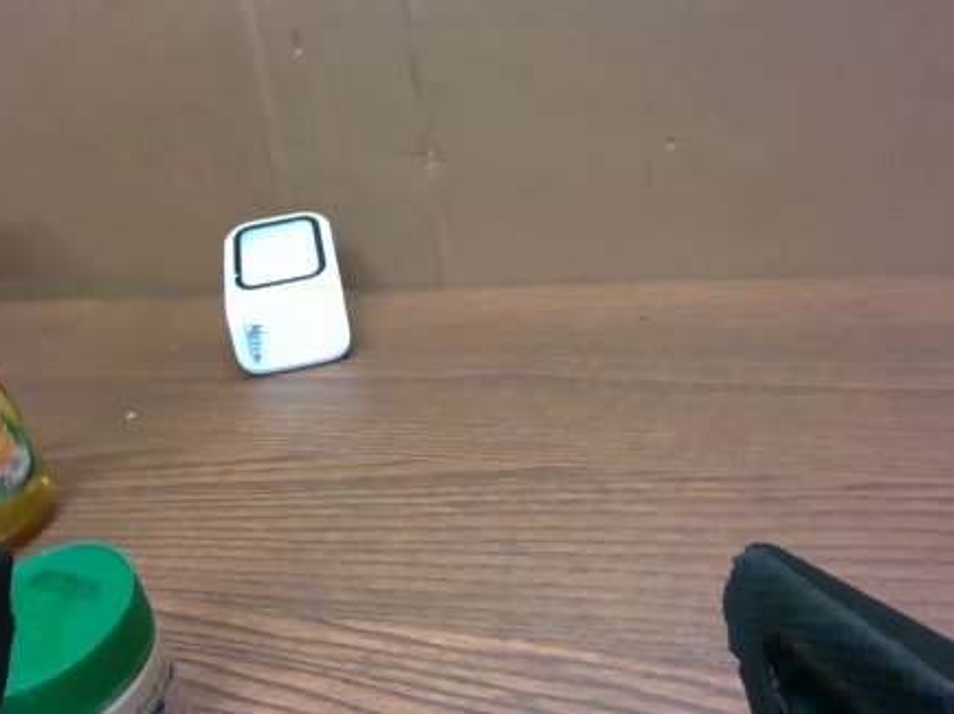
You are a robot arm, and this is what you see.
Prompt: How far to the left or right of where the gripper is pointing is the green-lidded jar at (93, 666)?
Response: Left: 3.7 in.

Prompt: How far ahead, along the approach direction, is the green-lidded jar at (93, 666) from the gripper fingers?
Response: 3.3 in.

